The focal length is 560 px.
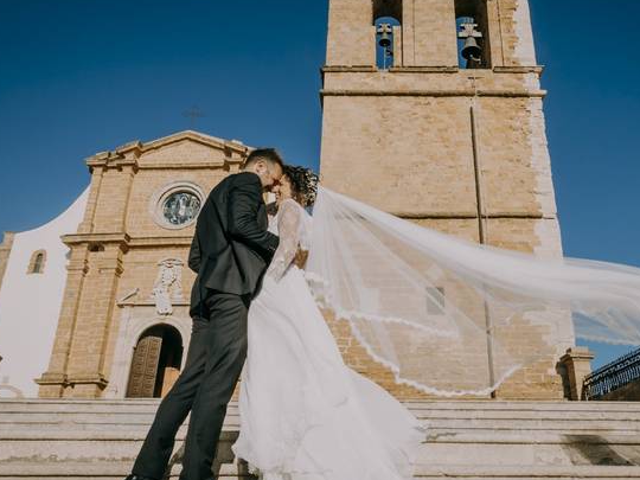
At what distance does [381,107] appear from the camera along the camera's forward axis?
48.1 feet

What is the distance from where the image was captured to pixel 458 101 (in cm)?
1448

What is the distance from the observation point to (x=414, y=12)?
1574cm

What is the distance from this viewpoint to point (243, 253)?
3399 mm

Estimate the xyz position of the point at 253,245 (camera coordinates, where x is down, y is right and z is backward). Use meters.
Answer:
(0.02, -0.36, -3.38)

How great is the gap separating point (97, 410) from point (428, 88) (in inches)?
444

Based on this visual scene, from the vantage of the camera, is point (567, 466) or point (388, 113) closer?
point (567, 466)

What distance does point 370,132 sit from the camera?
14.4m

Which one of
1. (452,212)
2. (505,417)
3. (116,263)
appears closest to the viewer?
(505,417)

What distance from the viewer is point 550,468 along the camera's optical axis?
3.16 metres

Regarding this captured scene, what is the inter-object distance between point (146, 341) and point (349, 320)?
16.4 metres

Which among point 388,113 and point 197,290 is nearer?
point 197,290

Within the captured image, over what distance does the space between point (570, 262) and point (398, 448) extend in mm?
1845

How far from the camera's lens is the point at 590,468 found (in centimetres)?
317

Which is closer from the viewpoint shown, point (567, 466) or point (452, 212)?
point (567, 466)

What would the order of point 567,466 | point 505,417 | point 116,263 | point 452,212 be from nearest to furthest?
1. point 567,466
2. point 505,417
3. point 452,212
4. point 116,263

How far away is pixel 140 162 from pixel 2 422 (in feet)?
58.6

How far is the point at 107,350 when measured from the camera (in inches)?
780

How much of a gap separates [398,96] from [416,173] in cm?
236

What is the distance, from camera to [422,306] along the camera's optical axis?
14.1 feet

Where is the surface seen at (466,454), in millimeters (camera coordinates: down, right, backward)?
(1483, 1036, -3905)

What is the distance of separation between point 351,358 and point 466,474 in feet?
28.8

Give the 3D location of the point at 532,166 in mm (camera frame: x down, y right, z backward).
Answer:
(-1888, 5479, -13575)
